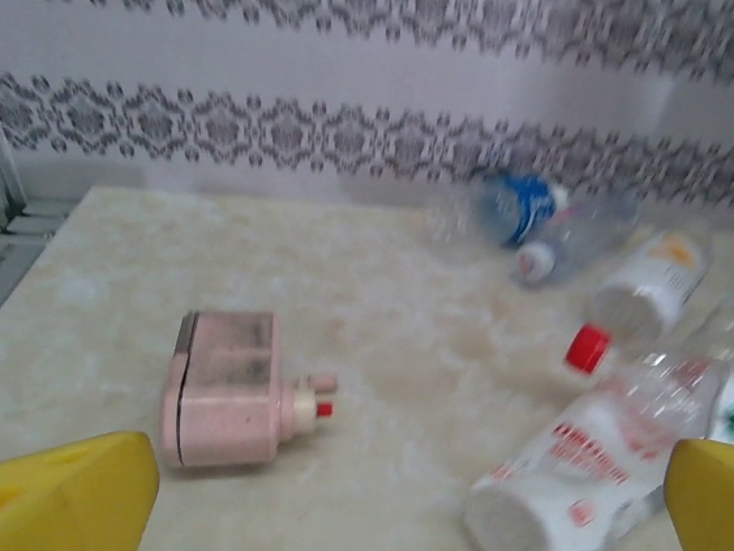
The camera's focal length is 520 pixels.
1. How should I move, left or right, to get my gripper in line with the white bottle?
right
2. In image space from the wrist cam, does the gripper go up or down toward the white bottle?
down
